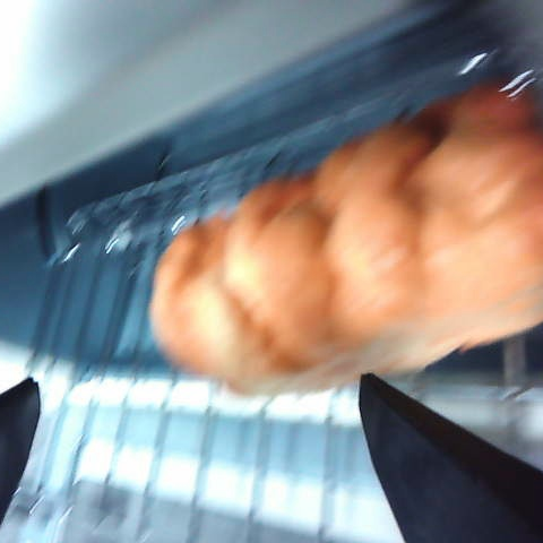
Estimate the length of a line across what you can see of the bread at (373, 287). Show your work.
True size ≈ 5.8 cm
Edge pixels: (324, 161), (405, 368)
Size in pixels = √((405 − 324)² + (368 − 161)²) = 222 px
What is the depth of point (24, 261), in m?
0.286
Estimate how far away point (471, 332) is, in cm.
11.1
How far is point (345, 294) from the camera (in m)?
0.111
